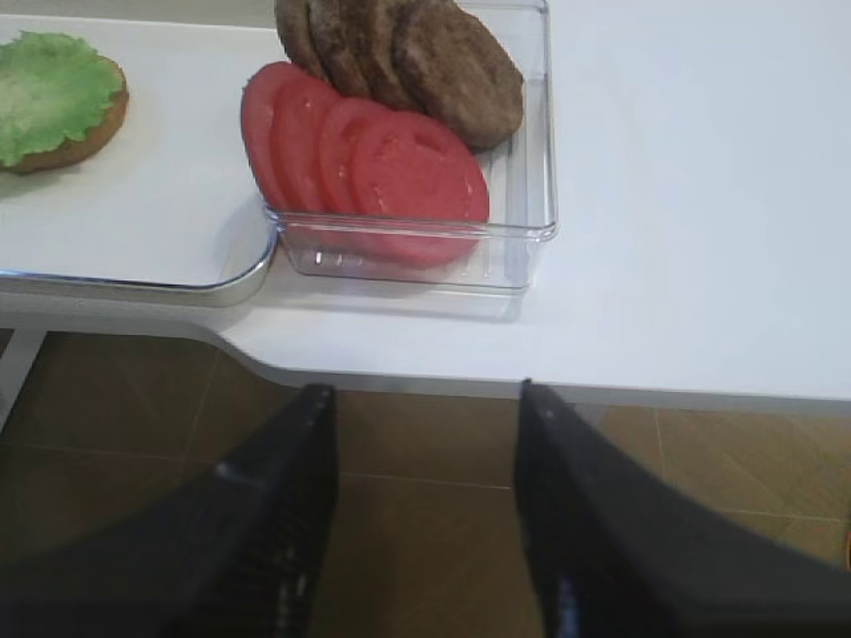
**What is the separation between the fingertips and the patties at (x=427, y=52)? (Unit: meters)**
0.277 m

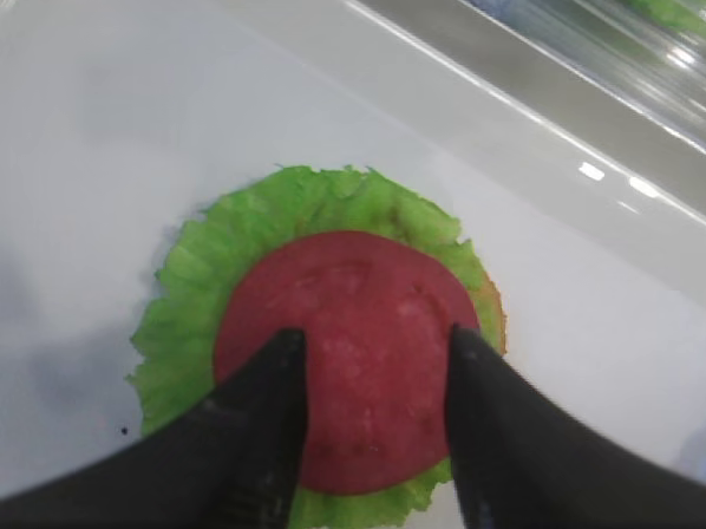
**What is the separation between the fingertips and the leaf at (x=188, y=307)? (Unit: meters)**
0.086 m

